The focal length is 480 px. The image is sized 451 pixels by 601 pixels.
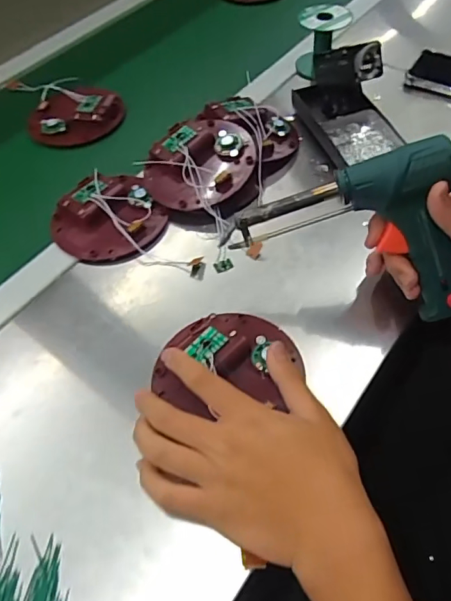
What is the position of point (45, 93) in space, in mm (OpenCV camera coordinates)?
(-235, -271, 646)

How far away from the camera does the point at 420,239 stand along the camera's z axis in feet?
1.214

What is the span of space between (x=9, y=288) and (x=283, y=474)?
0.318 metres

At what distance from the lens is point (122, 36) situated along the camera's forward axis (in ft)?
2.707

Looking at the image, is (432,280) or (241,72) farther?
(241,72)

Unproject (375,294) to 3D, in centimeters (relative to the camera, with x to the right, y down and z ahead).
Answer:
(14.0, -0.6, 44.3)

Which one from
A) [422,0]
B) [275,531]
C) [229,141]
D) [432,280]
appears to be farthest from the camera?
[422,0]

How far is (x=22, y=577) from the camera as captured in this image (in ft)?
1.088

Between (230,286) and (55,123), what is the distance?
1.107ft

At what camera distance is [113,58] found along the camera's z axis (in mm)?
848

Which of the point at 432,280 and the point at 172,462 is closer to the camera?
the point at 172,462

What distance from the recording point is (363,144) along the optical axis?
21.26 inches

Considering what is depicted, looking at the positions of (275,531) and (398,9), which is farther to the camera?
(398,9)

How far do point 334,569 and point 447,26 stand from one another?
1008 mm

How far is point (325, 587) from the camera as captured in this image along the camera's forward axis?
11.33 inches

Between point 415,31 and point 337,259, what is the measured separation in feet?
2.235

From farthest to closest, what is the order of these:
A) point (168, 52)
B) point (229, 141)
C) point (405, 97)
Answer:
point (168, 52) > point (405, 97) > point (229, 141)

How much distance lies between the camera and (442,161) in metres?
0.341

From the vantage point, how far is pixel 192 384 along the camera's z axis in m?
0.352

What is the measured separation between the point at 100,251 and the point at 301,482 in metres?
0.300

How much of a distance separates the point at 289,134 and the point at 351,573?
461 mm

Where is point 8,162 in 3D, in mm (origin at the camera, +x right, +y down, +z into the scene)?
(-309, -198, 711)

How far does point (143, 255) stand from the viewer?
18.99 inches
